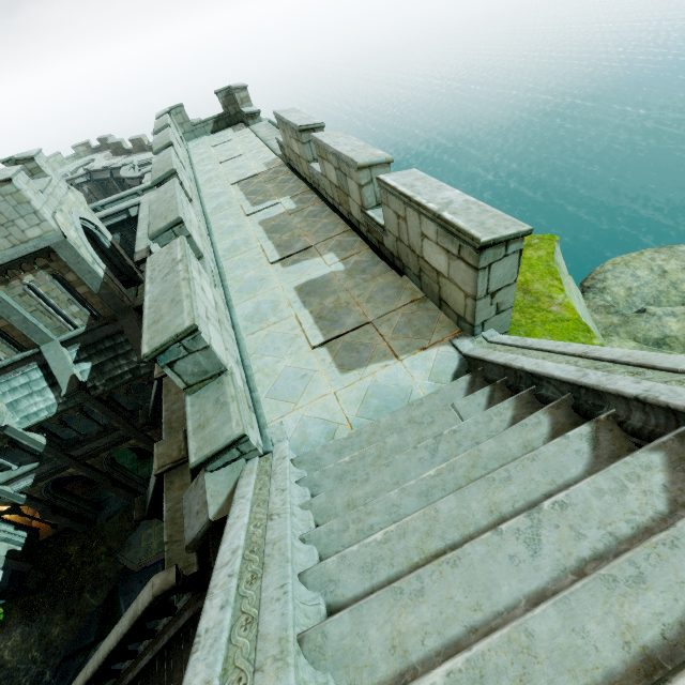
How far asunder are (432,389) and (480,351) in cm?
68

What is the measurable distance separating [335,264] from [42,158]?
48.0ft

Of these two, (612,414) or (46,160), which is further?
(46,160)

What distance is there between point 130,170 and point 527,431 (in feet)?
142

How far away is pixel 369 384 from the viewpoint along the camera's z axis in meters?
4.15

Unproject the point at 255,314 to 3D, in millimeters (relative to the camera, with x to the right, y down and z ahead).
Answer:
(-1428, -464, 5605)

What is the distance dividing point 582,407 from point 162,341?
12.1 ft

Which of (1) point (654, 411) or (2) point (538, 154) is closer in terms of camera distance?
(1) point (654, 411)

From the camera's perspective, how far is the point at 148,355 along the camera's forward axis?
3.47 m

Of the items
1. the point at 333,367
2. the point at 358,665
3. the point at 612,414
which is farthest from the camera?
the point at 333,367

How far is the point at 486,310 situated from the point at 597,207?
187 feet

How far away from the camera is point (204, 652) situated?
1644mm

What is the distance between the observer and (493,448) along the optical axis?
8.04 ft

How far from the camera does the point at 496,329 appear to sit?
430 centimetres

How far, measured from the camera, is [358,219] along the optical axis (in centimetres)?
645

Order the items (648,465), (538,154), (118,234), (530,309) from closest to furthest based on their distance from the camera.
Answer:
(648,465) → (530,309) → (118,234) → (538,154)

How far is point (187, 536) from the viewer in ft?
11.6

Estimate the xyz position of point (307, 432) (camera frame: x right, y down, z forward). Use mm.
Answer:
(-394, 1024, 3879)

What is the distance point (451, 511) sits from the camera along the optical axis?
6.72ft

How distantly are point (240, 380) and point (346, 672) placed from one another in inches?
126

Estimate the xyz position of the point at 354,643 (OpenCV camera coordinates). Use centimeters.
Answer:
(6, 135, 154)

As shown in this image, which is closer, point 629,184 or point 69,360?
point 69,360

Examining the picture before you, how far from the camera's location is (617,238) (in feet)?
150
